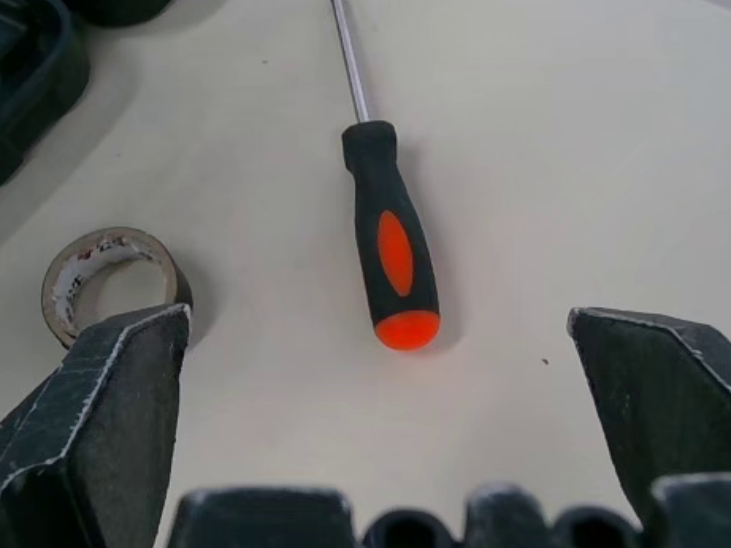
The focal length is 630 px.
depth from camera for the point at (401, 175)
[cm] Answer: 25.4
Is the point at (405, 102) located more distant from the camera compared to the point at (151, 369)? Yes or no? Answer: yes
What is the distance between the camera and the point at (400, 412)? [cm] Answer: 21.3
